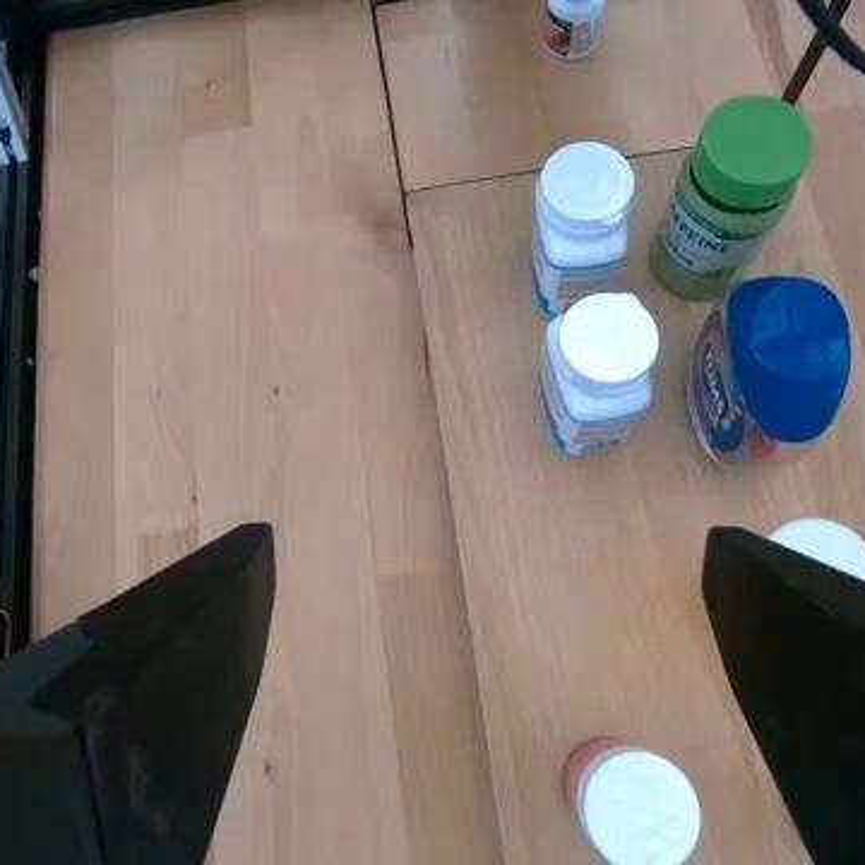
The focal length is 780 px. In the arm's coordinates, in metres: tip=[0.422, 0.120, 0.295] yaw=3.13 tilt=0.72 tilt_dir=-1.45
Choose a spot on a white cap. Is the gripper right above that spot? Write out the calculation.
White cap: at (642, 818)
Where the gripper would land: (501, 669)
Offset right in the picture ≈ 0.046 m
Offset up in the picture ≈ -0.052 m
Picture right, in the arm's axes = (cos(yaw), sin(yaw)) = (cos(3.13), sin(3.13)) = (-1.000, 0.012)
Picture up, in the arm's axes = (-sin(yaw), cos(yaw)) = (-0.012, -1.000)
Move = offset right × picture right + offset up × picture up = 0.046 × (-1.000, 0.012) + (-0.052) × (-0.012, -1.000) = (-0.045, 0.053) m
Goal = tip + move = (0.422, 0.120) + (-0.045, 0.053) = (0.377, 0.173) m
Distance to move = √((-0.045)² + 0.053²) = 0.070 m
Lined up (within 0.02 m)? 0.070 ≥ 0.02, so no
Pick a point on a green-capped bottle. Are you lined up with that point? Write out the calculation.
Green-capped bottle: at (748, 159)
Where the gripper would land: (501, 669)
Offset right in the picture ≈ 0.107 m
Offset up in the picture ≈ 0.191 m
Picture right, in the arm's axes = (cos(yaw), sin(yaw)) = (cos(3.13), sin(3.13)) = (-1.000, 0.012)
Picture up, in the arm's axes = (-sin(yaw), cos(yaw)) = (-0.012, -1.000)
Move = offset right × picture right + offset up × picture up = 0.107 × (-1.000, 0.012) + 0.191 × (-0.012, -1.000) = (-0.109, -0.190) m
Goal = tip + move = (0.422, 0.120) + (-0.109, -0.190) = (0.313, -0.070) m
Distance to move = √((-0.109)² + (-0.190)²) = 0.219 m
Lined up (within 0.02 m)? 0.219 ≥ 0.02, so no
